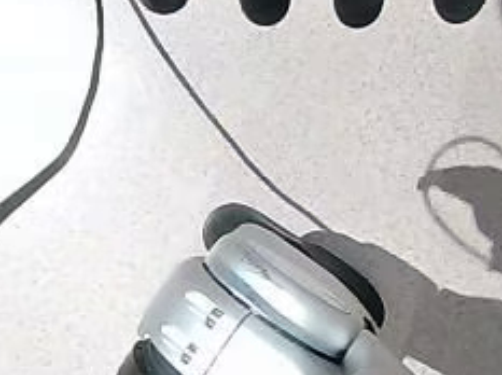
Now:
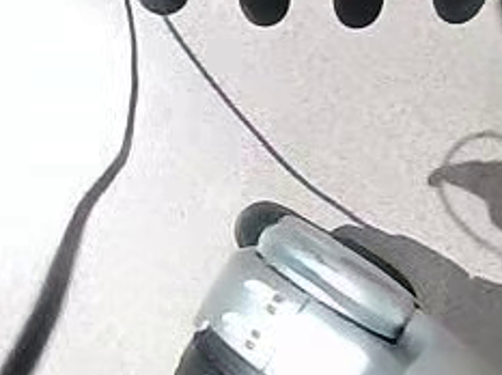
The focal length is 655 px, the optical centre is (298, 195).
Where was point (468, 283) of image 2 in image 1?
[436, 295]
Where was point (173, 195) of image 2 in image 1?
[139, 193]
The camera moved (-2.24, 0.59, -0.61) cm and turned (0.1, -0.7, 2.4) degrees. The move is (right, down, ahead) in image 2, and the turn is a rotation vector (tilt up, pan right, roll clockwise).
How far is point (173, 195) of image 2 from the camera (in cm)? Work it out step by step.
Match in image 1: (139, 193)
Lens distortion: small
Corrected for the turn = (139, 193) rotated by (-0.1, 0.7, -2.4) degrees = (148, 201)
Parallax in x = 148 - 173 = -25 px
Pixels from centre = 148 - 298 = -150 px
Depth = (focal length · move right - pixels from centre · move ahead) / parallax = (655 · (-2.24) - (-150) · (-0.61)) / (-25) = (-1467.2 - 91.5) / (-25) = -1558.7 / (-25) = 62.3 cm
